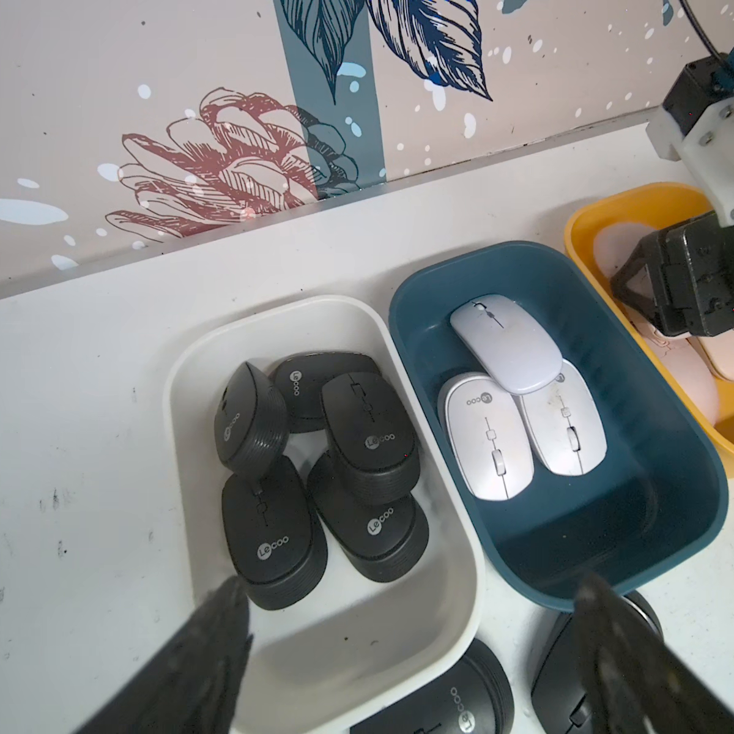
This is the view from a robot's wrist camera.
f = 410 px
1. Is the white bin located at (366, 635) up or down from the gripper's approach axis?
Move the gripper down.
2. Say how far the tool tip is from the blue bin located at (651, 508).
28.2 cm in a straight line.
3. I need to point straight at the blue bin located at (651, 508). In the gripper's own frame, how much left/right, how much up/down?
It's 18.0 cm right and 14.3 cm down.
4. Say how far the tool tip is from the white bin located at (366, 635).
21.3 cm in a straight line.
